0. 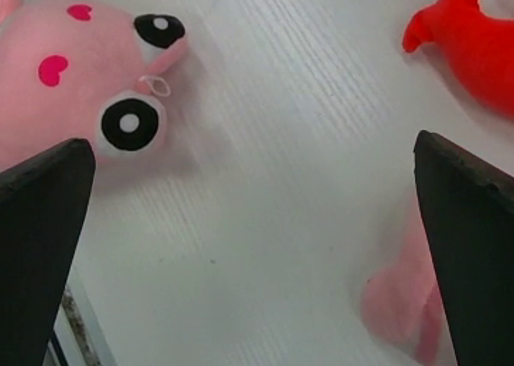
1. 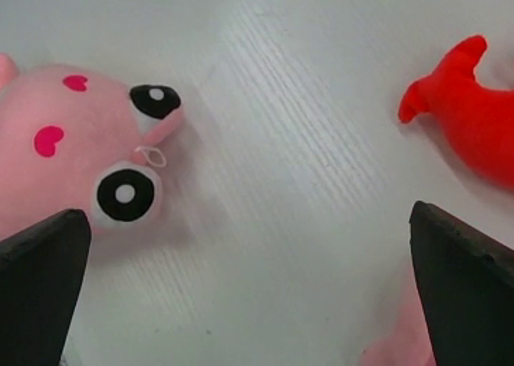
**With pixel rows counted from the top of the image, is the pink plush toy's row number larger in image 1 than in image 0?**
yes

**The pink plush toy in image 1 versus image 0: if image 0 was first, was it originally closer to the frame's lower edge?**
no

